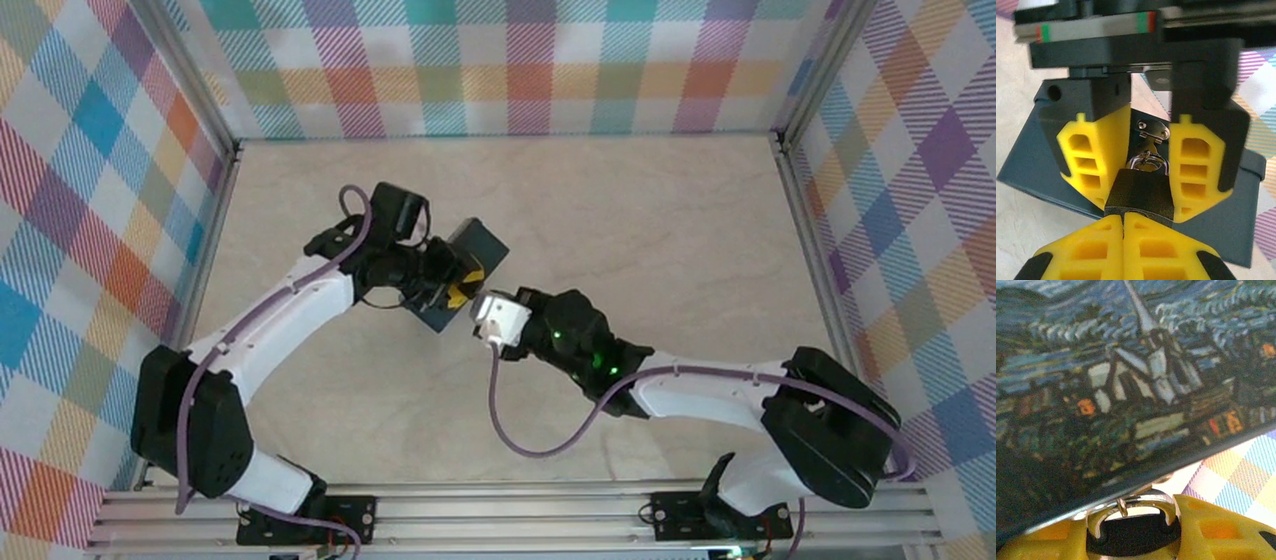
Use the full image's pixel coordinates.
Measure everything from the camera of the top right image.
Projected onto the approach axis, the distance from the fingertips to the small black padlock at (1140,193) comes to 1.5 cm.
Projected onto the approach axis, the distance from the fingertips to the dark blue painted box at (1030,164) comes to 5.4 cm.
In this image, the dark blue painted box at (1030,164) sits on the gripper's left.
